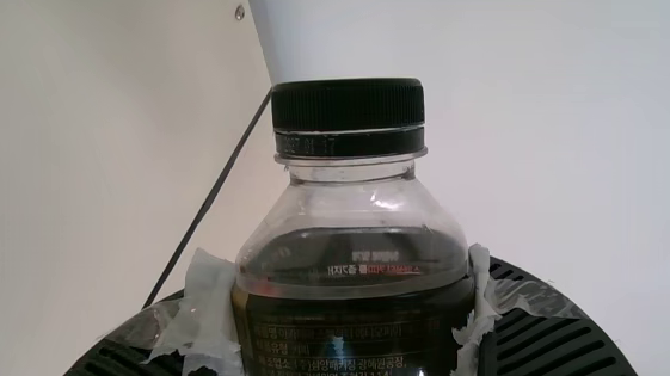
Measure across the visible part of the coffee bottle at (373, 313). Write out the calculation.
True size ≈ 5.0 cm
Edge pixels: (234, 313), (467, 313)
Size in pixels = 467 − 234 = 233 px
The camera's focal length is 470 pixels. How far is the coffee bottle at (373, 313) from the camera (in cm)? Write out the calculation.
Distance = focal length × true size / size in pixels = 470 × 5.0 / 233 = 10.1 cm
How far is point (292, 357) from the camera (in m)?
0.095
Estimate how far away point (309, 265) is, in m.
0.096
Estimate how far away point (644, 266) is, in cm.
65.6
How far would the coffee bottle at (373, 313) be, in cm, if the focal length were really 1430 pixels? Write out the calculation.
Distance = focal length × true size / size in pixels = 1430 × 5.0 / 233 = 30.7 cm
